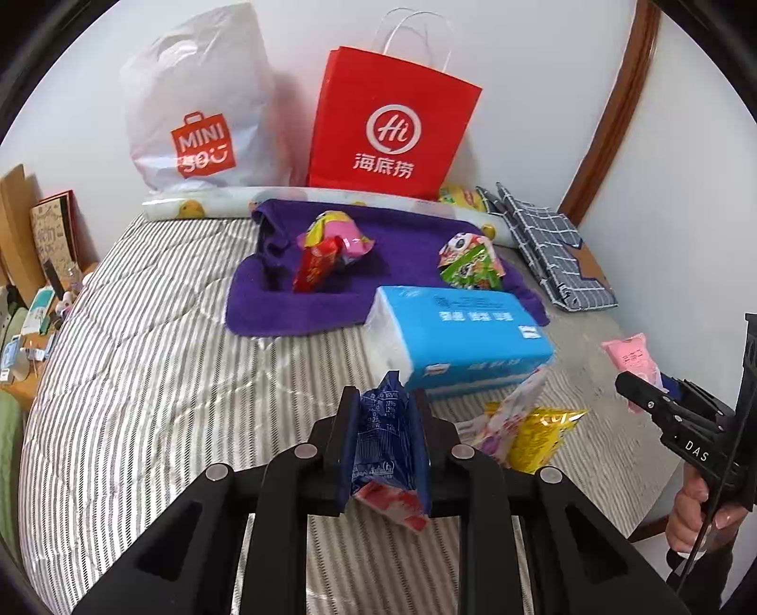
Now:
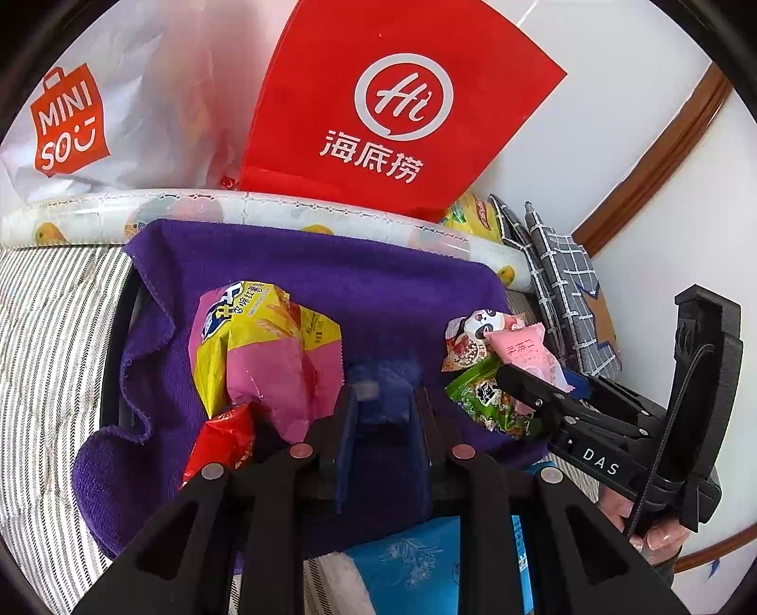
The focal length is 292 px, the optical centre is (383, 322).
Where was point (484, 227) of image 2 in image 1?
[471, 206]
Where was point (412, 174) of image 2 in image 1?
[408, 172]
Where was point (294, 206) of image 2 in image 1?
[344, 193]
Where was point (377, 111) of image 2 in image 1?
[381, 139]
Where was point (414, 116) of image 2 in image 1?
[401, 138]
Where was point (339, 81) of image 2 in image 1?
[356, 125]
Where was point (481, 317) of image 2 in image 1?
[458, 237]
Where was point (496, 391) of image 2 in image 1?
[469, 267]
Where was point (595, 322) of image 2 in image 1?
[579, 264]
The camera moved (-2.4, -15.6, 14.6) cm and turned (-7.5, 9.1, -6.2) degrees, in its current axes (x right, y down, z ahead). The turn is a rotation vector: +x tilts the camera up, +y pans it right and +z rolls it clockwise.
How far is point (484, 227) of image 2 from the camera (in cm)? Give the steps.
In image 1: (471, 206)
Lens distortion: too large to triangulate
Depth by eye ≈ 39.2 cm
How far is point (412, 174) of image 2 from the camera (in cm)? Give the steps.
In image 1: (408, 172)
Lens distortion: too large to triangulate
Depth by eye ≈ 25.6 cm
